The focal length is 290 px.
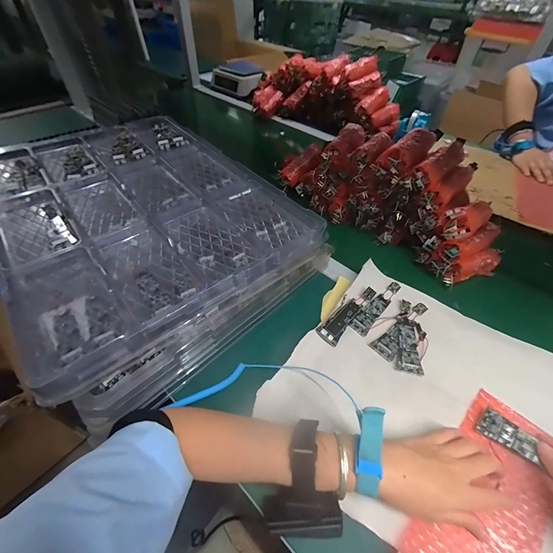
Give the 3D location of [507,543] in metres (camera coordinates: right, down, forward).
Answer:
(0.216, 0.249, 0.266)

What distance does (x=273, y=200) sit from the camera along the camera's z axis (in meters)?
0.50

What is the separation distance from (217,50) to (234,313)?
4.453 ft

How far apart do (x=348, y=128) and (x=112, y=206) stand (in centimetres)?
47.2

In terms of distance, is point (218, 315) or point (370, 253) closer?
point (218, 315)

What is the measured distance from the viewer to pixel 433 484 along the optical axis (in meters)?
0.26

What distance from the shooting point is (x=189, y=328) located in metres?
0.36

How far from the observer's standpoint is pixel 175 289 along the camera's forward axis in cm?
36.7

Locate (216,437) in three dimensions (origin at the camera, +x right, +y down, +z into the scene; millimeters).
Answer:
(-59, 159, 282)

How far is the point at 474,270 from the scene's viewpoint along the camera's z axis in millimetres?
498

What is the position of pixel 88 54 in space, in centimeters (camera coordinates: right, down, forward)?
(-66.6, -78.4, 101.0)

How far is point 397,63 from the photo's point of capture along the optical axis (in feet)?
7.08

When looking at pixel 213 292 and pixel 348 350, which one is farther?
pixel 348 350

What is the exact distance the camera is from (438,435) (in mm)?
306

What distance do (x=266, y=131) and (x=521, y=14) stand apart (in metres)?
2.14

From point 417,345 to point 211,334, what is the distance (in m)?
0.28

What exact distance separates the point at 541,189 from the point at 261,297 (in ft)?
2.61

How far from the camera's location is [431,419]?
342mm

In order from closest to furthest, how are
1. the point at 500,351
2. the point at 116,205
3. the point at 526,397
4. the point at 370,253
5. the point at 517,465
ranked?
the point at 517,465 → the point at 526,397 → the point at 500,351 → the point at 116,205 → the point at 370,253

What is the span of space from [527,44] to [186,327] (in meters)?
2.80

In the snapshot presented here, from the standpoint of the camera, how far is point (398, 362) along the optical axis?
0.38 meters

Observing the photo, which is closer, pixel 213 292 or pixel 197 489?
pixel 213 292

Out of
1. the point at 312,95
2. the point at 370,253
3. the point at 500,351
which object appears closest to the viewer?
the point at 500,351
